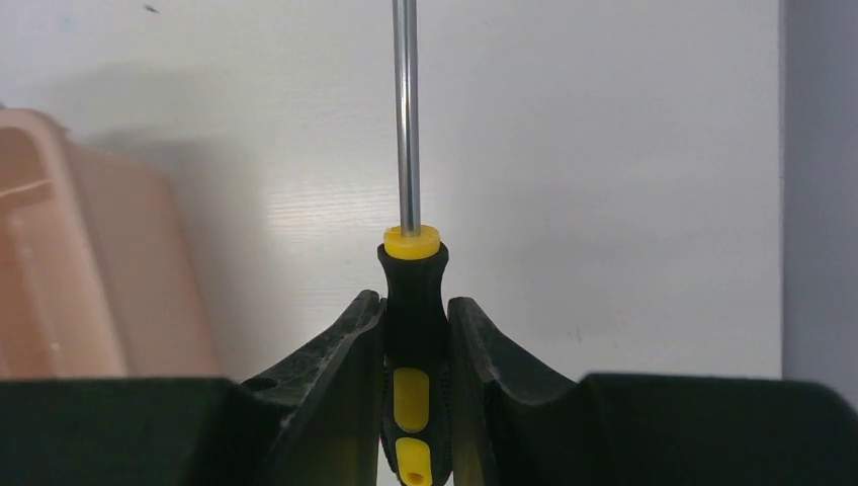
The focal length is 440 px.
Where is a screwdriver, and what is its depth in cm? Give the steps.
Pixel: (412, 252)
Edges: (383, 243), (441, 242)
Size in pixels = √((441 − 383)² + (243 − 242)²) = 58 px
Real size ≈ 1.6 cm
Distance from the camera = focal length × real size ÷ size in pixels = 440 × 1.6 ÷ 58 = 12.1 cm
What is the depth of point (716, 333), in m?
0.41
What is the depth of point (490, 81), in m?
0.39
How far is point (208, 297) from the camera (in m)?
0.41
